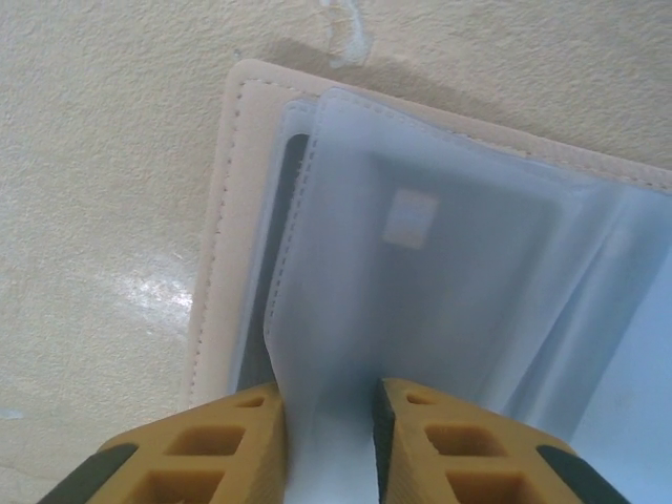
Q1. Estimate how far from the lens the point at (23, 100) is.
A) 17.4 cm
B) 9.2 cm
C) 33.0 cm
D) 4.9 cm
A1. B

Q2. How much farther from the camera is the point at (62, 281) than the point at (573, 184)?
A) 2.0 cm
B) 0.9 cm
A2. A

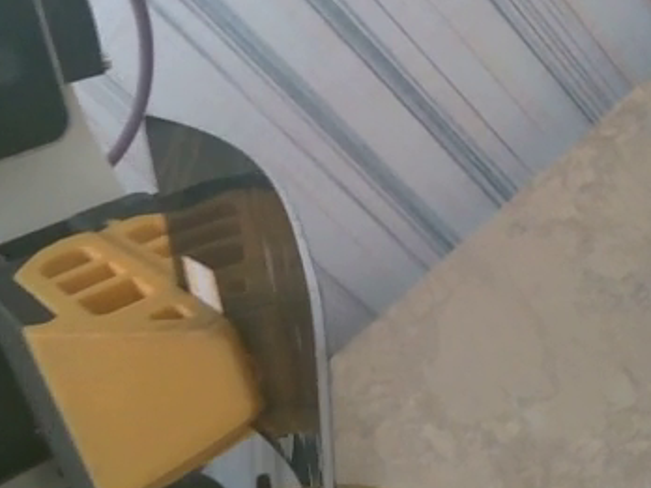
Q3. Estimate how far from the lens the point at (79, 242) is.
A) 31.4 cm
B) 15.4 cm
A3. B

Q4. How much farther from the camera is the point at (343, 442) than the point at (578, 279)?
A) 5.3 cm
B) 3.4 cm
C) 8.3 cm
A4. C

